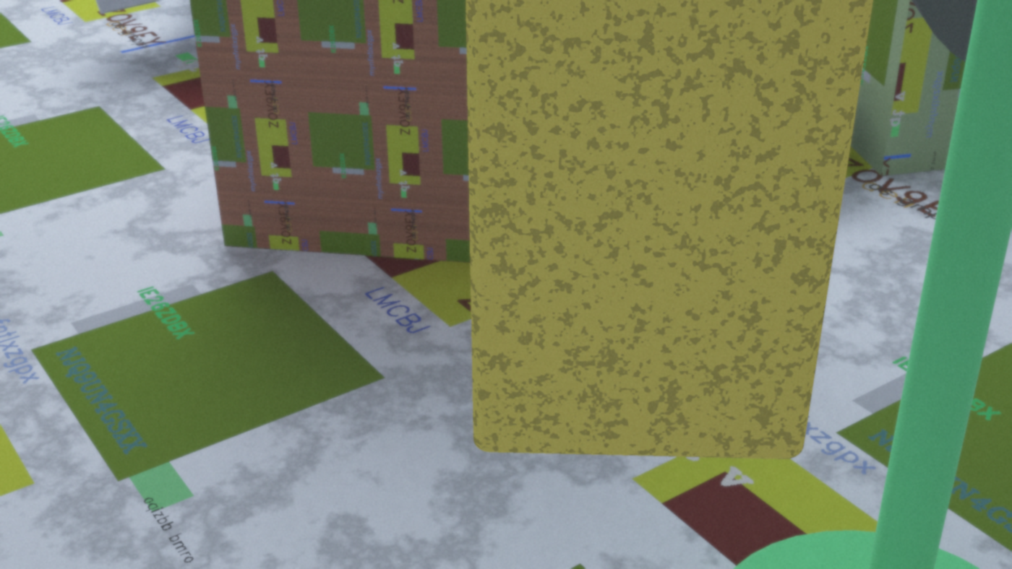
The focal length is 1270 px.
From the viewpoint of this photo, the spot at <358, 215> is 75 centimeters away.
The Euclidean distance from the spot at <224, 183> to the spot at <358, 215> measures 8 centimeters.
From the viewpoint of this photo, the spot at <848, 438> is 61 centimeters away.
